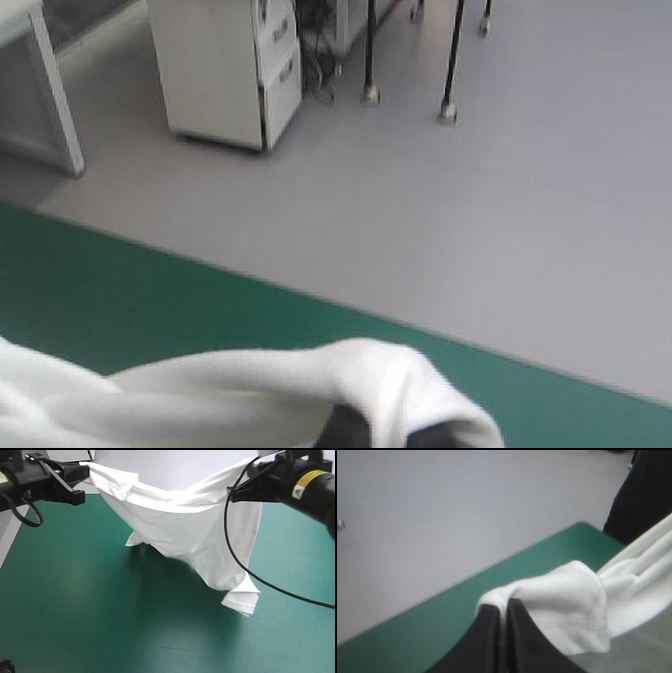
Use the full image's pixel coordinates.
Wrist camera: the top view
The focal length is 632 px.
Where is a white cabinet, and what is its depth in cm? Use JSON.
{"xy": [225, 64], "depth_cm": 220.8}
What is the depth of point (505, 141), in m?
2.54
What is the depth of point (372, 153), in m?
2.47
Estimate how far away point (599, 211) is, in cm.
223.9
